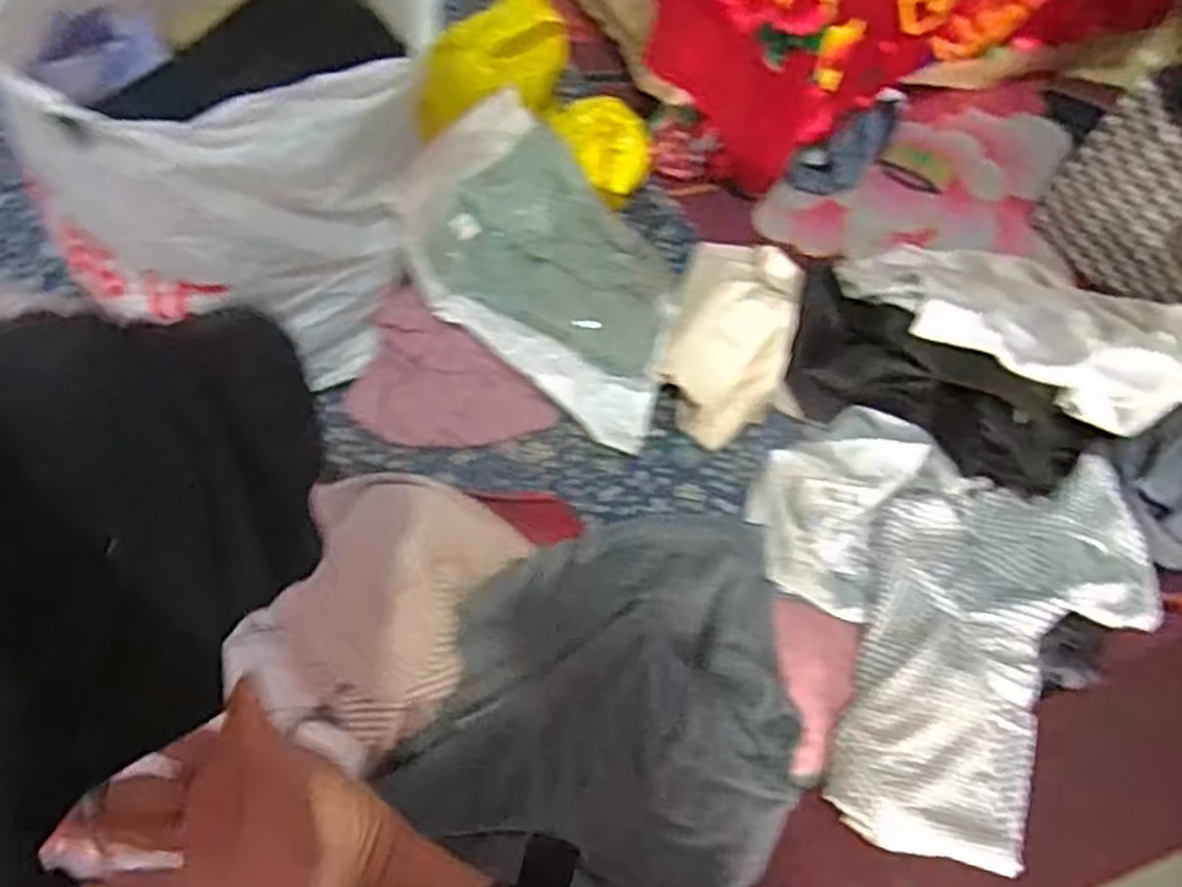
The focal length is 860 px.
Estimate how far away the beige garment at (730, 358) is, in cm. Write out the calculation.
Endpoints: (763, 244), (706, 449)
Actual size ≈ 19.3 cm
Apparent size = sqrt((763 - 706)^2 + (449 - 244)^2) = 213 px
Depth = focal length * actual size / apparent size = 860 * 19.3 / 213 = 77.9 cm
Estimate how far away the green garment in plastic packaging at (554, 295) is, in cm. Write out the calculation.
Endpoints: (419, 153), (650, 423)
Actual size ≈ 31.8 cm
Apparent size = sqrt((650 - 419)^2 + (423 - 153)^2) = 355 px
Depth = focal length * actual size / apparent size = 860 * 31.8 / 355 = 77.0 cm
